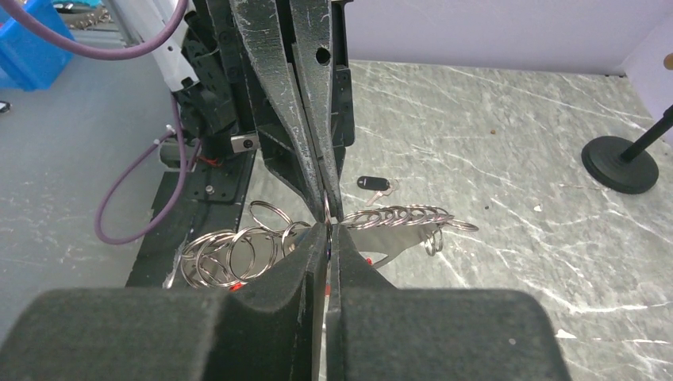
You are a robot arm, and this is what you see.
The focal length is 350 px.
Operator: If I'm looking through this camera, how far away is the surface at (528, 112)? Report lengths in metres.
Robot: 0.624
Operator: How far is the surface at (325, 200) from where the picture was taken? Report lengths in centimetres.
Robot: 15.5
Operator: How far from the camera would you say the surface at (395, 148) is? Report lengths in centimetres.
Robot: 56.6
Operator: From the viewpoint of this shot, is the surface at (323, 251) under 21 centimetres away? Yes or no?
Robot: Yes.
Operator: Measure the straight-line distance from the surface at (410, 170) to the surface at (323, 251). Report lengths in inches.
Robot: 17.6
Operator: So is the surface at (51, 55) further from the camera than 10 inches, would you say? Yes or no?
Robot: Yes.
